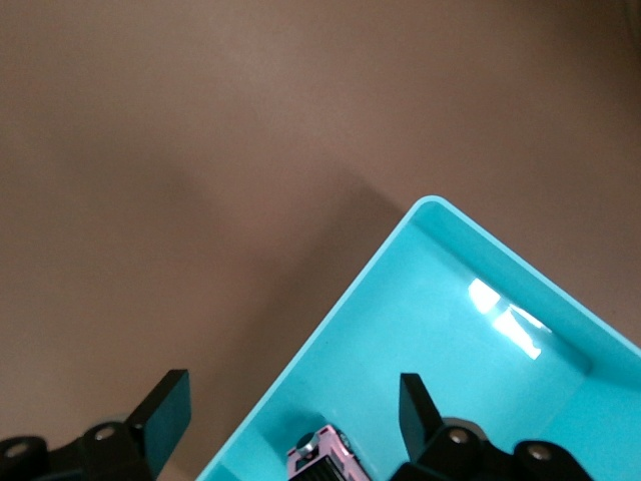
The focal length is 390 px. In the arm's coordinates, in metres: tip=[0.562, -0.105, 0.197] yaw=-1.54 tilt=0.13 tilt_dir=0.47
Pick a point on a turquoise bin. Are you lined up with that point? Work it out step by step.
Turquoise bin: pixel (446, 306)
Going straight down, the gripper lands at: (321, 305)
Offset right in the picture ≈ 0.116 m
Offset up in the picture ≈ -0.002 m
Picture right, in the arm's axes = (cos(yaw), sin(yaw)) = (cos(-1.54), sin(-1.54)) = (0.031, -1.000)
Picture up, in the arm's axes = (-sin(yaw), cos(yaw)) = (1.000, 0.031)
Move = offset right × picture right + offset up × picture up = 0.116 × (0.031, -1.000) + (-0.002) × (1.000, 0.031) = (0.002, -0.116) m
New position = tip + move = (0.562, -0.105) + (0.002, -0.116) = (0.564, -0.221) m
Length of the move = √(0.002² + (-0.116)²) = 0.116 m
Lined up (within 0.02 m)? 0.116 ≥ 0.02, so no
